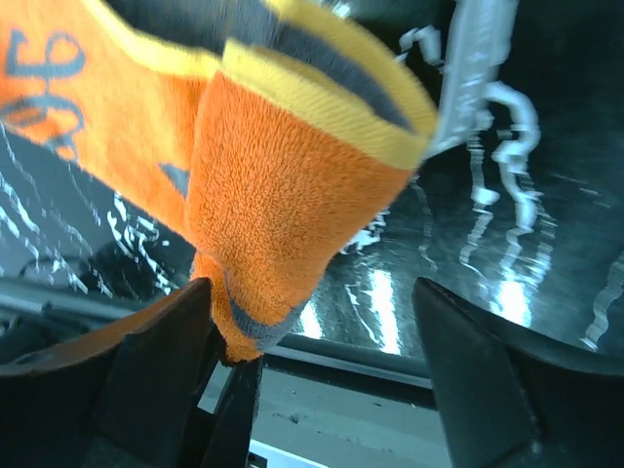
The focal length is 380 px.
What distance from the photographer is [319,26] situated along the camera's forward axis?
114 mm

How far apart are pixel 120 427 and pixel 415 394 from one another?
19.6 cm

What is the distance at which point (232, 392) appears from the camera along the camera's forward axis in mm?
155

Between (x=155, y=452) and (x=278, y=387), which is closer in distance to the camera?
(x=155, y=452)

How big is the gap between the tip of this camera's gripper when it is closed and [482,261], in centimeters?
7.3

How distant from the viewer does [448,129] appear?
0.439ft

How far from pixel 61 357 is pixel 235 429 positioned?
0.095 metres

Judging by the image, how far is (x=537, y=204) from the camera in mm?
136

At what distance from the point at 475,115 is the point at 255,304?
10.1cm

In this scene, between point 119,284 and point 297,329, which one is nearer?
point 297,329

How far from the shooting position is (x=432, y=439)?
0.798 feet

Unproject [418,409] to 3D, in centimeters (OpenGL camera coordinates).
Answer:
(6.3, -10.5, -23.4)

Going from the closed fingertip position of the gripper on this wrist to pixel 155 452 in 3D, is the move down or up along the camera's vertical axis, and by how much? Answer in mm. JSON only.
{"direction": "down", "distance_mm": 37}

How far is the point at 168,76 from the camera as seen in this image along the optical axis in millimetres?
155

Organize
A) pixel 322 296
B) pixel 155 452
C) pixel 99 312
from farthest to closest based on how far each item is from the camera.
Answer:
pixel 99 312 > pixel 322 296 > pixel 155 452

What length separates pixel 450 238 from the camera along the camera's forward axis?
15.9 centimetres

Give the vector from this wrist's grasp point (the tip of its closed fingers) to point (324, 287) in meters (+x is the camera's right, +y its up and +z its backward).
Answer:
(0.006, -0.007, -0.058)

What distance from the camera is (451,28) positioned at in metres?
0.117

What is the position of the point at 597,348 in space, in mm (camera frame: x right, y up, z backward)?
(119, -47, -160)

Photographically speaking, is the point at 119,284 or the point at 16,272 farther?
the point at 16,272

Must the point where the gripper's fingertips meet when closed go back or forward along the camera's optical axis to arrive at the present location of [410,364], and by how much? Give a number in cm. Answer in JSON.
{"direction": "forward", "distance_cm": 8.1}

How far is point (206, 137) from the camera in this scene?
118 mm

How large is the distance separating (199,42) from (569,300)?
17.9 centimetres

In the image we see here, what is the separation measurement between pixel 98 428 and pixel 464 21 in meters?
0.141

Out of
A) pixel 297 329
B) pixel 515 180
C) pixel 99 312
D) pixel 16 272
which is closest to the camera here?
pixel 515 180

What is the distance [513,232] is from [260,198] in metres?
0.098

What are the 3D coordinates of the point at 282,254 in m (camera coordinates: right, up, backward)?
(-0.011, -0.005, -0.125)
